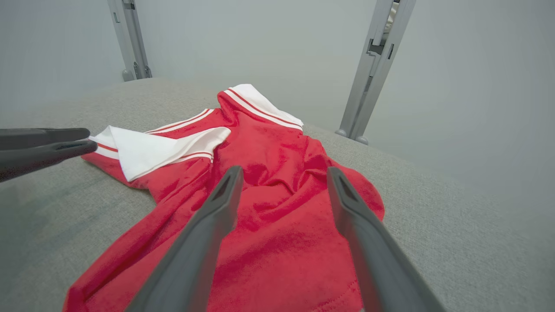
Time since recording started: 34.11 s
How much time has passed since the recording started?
34.11 s have passed since the recording started.
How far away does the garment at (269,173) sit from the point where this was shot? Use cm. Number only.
23.8
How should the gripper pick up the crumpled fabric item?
Pinch a raised fold gently and lift slowly so the fabric doesn't snag or slip.
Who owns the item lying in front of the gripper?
Can't tell from the photo.
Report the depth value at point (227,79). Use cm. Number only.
82.2
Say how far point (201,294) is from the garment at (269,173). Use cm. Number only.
17.9
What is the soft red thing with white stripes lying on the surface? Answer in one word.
Garment
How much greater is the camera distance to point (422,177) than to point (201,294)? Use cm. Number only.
25.5
